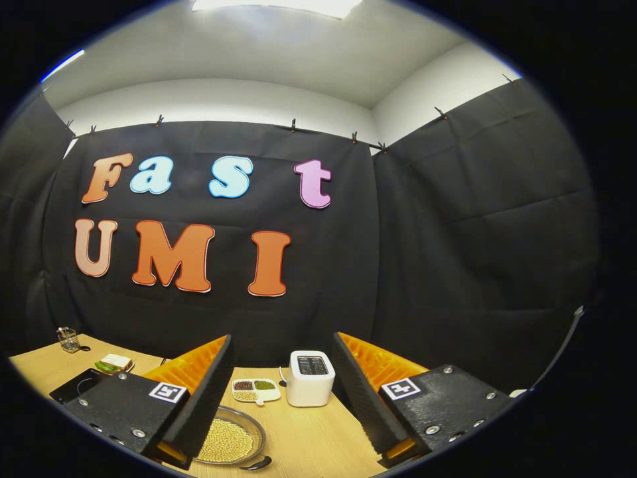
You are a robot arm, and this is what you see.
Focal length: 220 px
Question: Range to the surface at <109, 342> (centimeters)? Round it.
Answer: 50 cm

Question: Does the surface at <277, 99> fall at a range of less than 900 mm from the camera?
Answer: Nope

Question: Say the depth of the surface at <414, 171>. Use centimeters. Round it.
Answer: 92 cm

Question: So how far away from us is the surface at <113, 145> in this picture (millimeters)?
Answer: 625 mm

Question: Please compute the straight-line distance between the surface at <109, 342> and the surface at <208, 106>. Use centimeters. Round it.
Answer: 158 cm

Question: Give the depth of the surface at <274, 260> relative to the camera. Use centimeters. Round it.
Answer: 81 cm

